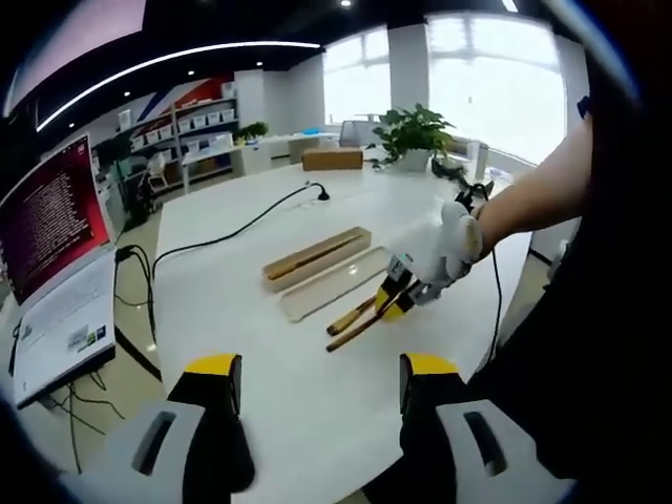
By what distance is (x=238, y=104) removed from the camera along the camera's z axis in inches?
132.66

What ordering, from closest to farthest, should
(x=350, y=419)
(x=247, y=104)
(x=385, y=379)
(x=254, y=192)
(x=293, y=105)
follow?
1. (x=350, y=419)
2. (x=385, y=379)
3. (x=254, y=192)
4. (x=247, y=104)
5. (x=293, y=105)

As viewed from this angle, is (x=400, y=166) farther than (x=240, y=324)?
Yes

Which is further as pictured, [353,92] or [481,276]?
[353,92]

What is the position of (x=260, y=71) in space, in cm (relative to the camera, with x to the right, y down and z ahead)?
(-145.3, -374.9, 323.6)

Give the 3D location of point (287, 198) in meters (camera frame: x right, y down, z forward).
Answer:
(-0.149, -0.187, 0.719)

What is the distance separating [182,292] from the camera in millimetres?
357

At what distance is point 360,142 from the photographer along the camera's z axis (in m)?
2.031

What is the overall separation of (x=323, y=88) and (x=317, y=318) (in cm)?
444.6

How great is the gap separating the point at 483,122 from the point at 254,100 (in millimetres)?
4051

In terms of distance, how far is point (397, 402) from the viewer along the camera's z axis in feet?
0.652

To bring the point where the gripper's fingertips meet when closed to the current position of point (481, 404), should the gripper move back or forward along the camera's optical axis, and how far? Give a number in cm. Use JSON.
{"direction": "back", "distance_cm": 7.1}

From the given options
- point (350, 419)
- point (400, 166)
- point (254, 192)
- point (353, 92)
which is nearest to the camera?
point (350, 419)

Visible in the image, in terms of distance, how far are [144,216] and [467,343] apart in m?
3.953

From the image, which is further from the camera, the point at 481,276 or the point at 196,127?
the point at 196,127

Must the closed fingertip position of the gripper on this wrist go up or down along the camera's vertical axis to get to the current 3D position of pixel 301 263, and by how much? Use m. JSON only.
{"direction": "up", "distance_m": 0.036}

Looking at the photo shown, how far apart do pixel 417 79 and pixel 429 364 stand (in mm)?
3329

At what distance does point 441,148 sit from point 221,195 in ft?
3.500

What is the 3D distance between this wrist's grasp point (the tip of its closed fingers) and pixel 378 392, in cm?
14.7

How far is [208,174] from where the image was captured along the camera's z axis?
3445 mm

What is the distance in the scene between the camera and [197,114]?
9.939 feet

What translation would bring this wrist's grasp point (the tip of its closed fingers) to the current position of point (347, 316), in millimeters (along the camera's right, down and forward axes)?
(24, 36, 180)

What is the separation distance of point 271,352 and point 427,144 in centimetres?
110.7

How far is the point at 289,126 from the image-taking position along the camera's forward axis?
4.306 m

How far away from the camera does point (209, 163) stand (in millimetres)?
3370

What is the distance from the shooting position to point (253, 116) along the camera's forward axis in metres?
3.659

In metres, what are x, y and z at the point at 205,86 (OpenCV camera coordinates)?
(-2.426, -3.224, 2.815)
